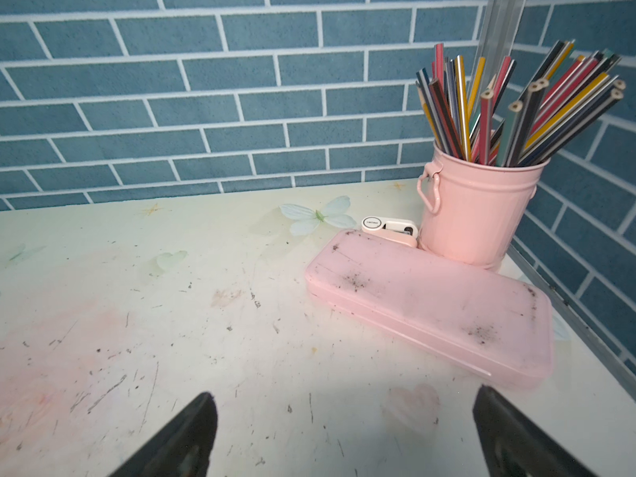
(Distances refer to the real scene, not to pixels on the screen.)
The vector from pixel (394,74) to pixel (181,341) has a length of 41 cm.
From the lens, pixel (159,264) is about 33 cm away.
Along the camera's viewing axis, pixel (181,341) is 24 cm out.
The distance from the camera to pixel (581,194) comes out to 26 cm.
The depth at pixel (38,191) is 48 cm.
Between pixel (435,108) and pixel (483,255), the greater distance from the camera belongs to pixel (483,255).
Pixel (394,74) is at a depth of 39 cm.
